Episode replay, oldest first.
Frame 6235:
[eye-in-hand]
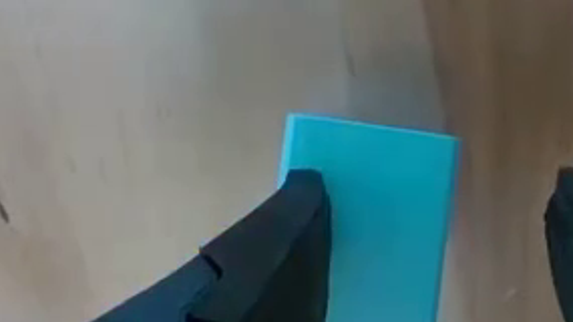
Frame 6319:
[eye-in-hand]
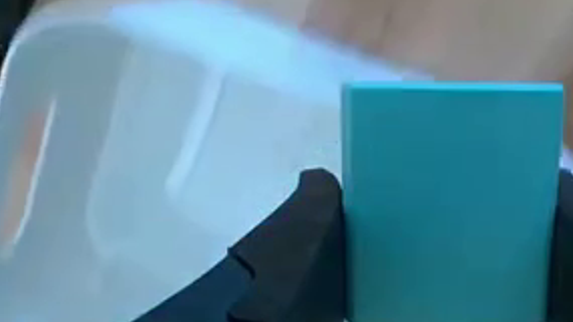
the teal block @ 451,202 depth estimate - 3 inches.
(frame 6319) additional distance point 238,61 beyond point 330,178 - 6 inches.
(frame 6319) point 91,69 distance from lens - 10 inches.
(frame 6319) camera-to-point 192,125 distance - 11 inches.
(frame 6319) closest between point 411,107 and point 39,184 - Point 411,107.
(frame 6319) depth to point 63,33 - 9 inches.
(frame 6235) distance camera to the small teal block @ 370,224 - 4 inches.
